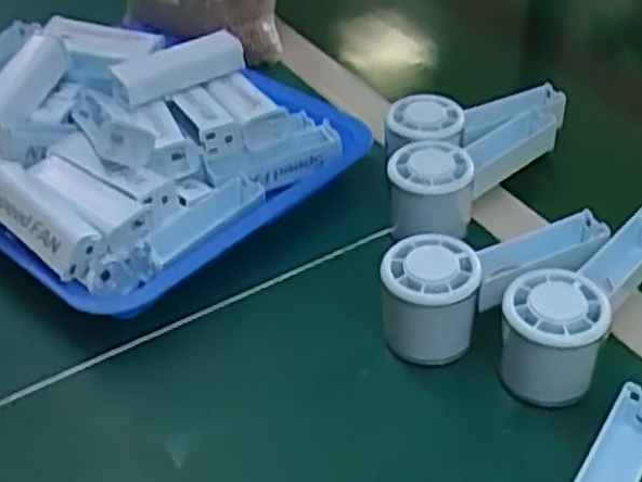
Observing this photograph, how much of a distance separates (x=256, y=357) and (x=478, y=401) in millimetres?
140

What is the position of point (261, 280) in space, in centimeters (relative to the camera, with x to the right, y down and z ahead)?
(-3.9, 2.6, 55.4)

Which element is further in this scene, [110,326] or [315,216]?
[315,216]

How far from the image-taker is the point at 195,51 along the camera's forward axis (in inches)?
25.89

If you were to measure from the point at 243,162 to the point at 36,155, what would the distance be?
0.144 metres

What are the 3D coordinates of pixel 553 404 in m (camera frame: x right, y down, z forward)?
(0.130, 0.092, 0.462)

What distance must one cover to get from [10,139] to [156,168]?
0.102 meters

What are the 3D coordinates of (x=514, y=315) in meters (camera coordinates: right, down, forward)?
(0.105, 0.040, 0.448)

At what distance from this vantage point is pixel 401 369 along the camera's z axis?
49.6 centimetres

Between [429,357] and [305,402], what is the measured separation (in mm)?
79

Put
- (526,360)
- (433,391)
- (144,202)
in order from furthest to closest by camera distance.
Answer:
1. (144,202)
2. (433,391)
3. (526,360)

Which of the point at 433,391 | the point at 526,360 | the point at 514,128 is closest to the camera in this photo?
the point at 526,360

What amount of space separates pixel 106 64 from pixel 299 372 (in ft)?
0.991

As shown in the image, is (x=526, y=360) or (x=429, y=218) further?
(x=429, y=218)

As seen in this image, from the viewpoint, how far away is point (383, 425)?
49.5 centimetres

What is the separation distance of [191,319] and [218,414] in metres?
0.066

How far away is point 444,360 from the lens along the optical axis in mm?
490

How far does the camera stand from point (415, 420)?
1.608 feet

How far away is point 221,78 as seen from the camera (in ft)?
2.170

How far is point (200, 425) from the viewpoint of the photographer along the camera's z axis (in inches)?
19.33

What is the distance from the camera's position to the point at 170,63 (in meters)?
0.657

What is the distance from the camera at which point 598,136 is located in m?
1.355

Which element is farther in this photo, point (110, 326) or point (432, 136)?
point (432, 136)
